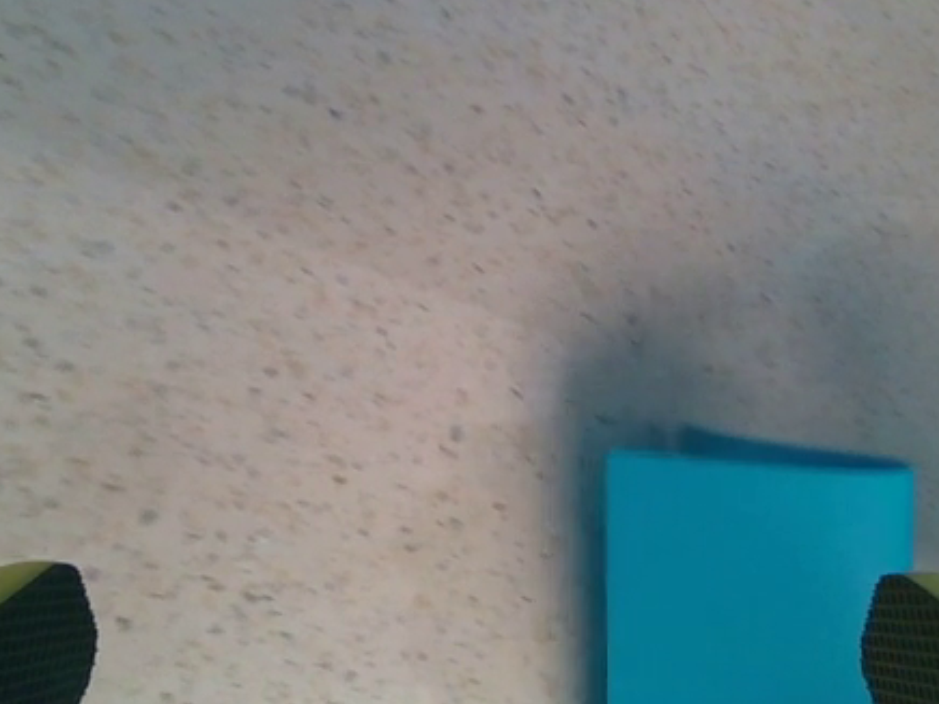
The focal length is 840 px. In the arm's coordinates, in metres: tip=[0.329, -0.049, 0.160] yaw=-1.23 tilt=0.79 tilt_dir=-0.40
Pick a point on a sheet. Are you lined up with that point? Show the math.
Sheet: at (757, 623)
Where the gripper would land, going straight down: (156, 469)
Offset right in the picture ≈ 0.157 m
Offset up in the picture ≈ -0.048 m
Picture right, in the arm's axes = (cos(yaw), sin(yaw)) = (cos(-1.23), sin(-1.23)) = (0.334, -0.942)
Picture up, in the arm's axes = (-sin(yaw), cos(yaw)) = (0.942, 0.334)
Move = offset right × picture right + offset up × picture up = 0.157 × (0.334, -0.942) + (-0.048) × (0.942, 0.334) = (0.007, -0.164) m
New position = tip + move = (0.329, -0.049) + (0.007, -0.164) = (0.336, -0.213) m
Distance to move = √(0.007² + (-0.164)²) = 0.164 m
Lined up (within 0.02 m)? 0.164 ≥ 0.02, so no
